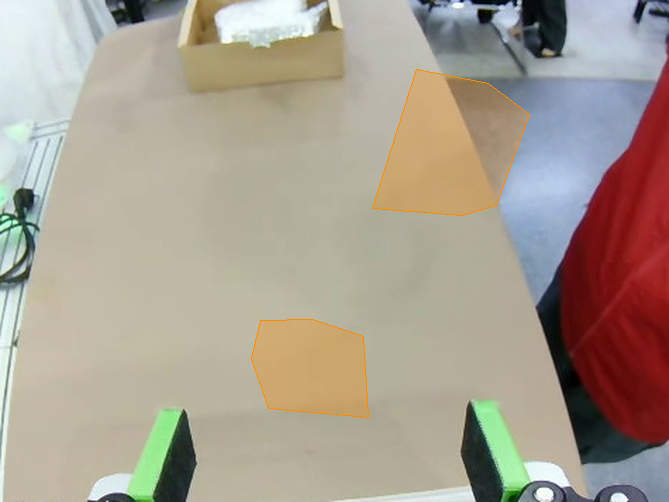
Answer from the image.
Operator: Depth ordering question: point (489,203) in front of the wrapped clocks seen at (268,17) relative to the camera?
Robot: yes
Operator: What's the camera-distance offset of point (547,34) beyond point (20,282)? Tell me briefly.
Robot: 150.8 cm.
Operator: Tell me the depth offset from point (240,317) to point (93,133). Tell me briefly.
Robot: That's about 18.2 cm.
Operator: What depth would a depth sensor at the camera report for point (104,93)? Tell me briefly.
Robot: Its depth is about 77.4 cm.
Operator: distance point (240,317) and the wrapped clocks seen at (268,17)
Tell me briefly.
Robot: Estimated: 50.9 cm.
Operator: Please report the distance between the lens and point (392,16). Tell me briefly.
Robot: Somewhere near 87.3 cm.
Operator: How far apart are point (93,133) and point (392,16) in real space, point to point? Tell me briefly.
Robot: Roughly 55.8 cm in a straight line.
